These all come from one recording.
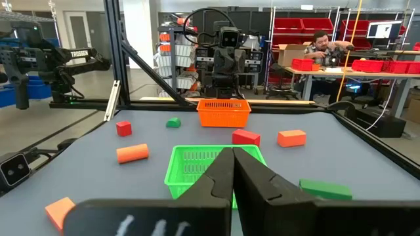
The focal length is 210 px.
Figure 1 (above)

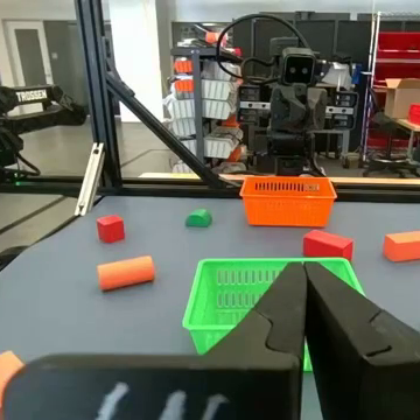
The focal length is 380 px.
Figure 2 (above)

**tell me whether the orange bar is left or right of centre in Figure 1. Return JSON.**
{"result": "left"}

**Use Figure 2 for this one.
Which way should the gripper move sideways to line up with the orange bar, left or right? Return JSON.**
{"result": "left"}

